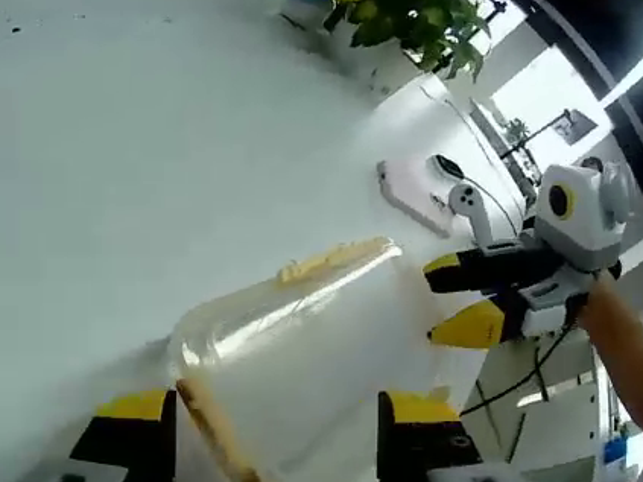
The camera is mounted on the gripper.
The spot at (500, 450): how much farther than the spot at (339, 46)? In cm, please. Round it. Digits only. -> 112
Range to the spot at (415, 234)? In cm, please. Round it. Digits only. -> 41
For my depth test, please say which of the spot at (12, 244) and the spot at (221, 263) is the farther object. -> spot at (221, 263)
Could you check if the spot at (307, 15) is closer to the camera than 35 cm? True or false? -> false
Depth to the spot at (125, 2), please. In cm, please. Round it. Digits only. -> 29
